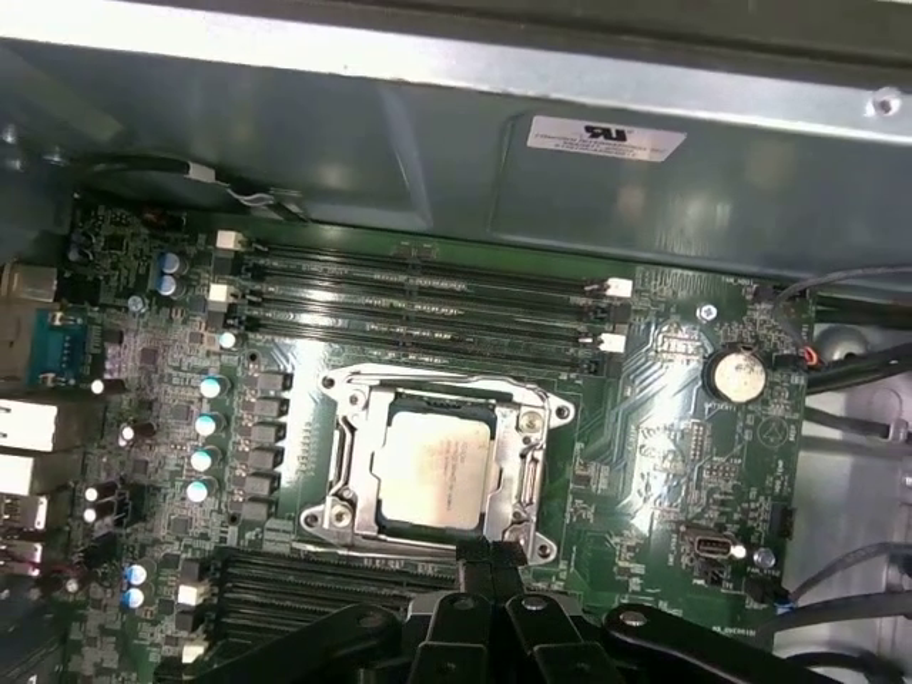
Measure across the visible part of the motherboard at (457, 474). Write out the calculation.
True size ≈ 28.6 cm
Opposite edges: (92, 441), (790, 506)
Size in pixels = √((790 - 92)² + (506 - 441)²) = 701 px
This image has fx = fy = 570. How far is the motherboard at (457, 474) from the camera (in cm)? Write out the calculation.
Depth = focal length × true size / size in pixels = 570 × 28.6 / 701 = 23.3 cm
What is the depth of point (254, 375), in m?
0.230
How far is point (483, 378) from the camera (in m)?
0.227
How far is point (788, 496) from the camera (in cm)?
22.7
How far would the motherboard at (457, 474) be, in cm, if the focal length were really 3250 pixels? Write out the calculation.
Depth = focal length × true size / size in pixels = 3250 × 28.6 / 701 = 132.6 cm
